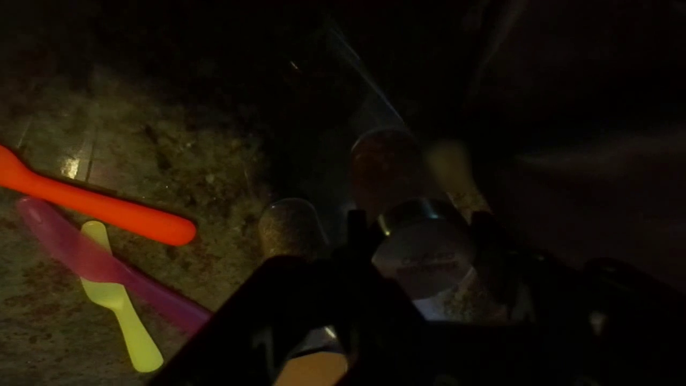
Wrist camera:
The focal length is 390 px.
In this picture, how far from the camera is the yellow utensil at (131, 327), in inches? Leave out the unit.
12.2
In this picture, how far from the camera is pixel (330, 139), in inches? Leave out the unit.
10.3
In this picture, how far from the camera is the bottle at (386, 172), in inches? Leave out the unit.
7.1
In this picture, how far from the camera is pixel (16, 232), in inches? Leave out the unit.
8.8
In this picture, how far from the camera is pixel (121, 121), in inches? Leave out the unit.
8.1
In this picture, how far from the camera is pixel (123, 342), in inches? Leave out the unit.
12.6
